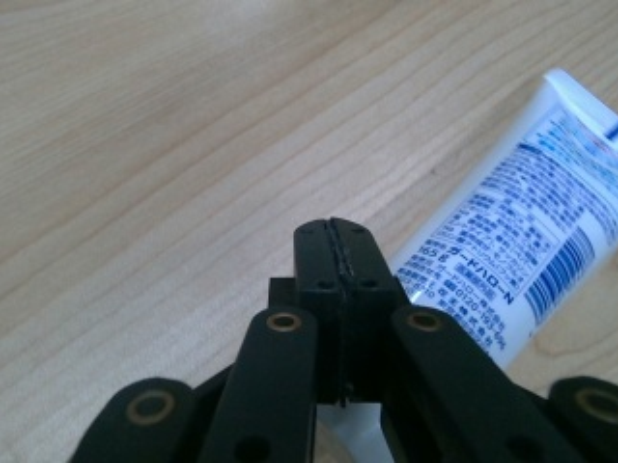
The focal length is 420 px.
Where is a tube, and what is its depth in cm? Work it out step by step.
Location: (574, 178)
Opposite edges: (473, 171), (591, 270)
Size in pixels = √((591 - 473)² + (270 - 171)²) = 154 px
True size ≈ 5.1 cm
Distance = focal length × true size / size in pixels = 420 × 5.1 / 154 = 13.9 cm
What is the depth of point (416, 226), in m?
0.15
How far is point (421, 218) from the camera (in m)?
0.15
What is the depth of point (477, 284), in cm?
12.8
